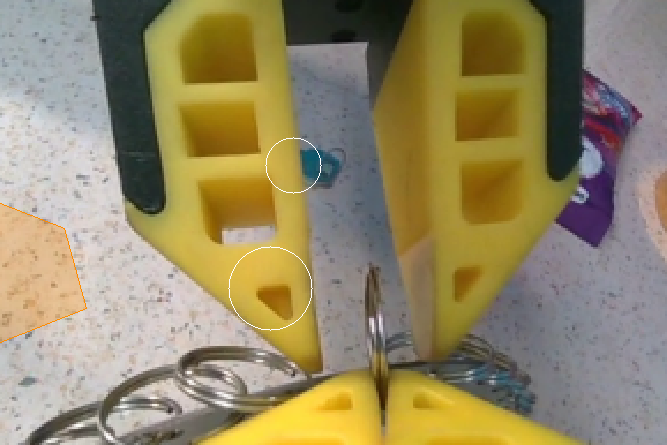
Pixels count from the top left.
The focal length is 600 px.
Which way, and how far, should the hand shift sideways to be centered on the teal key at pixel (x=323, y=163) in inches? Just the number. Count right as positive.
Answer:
-1.3
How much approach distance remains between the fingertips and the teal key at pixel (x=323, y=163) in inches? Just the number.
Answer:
9.4
